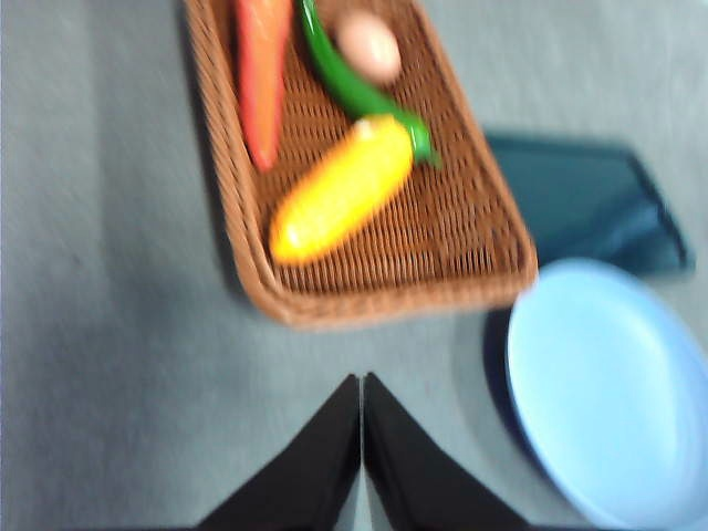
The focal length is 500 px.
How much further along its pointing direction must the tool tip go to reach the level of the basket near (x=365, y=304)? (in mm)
135 mm
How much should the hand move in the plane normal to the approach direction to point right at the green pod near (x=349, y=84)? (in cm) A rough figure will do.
Left: 1 cm, up: 7 cm
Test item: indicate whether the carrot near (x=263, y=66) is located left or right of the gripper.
Left
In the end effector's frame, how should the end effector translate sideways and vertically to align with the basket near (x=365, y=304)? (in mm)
Right: 1 mm, down: 41 mm
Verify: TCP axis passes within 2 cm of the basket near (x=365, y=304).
Nope
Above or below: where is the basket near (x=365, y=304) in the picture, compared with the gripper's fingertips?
Above
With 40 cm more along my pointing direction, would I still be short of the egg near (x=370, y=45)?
Nope
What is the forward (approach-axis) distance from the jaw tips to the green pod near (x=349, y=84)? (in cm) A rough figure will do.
30 cm
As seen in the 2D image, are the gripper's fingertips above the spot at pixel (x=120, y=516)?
Yep
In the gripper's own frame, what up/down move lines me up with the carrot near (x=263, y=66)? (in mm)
Up: 78 mm
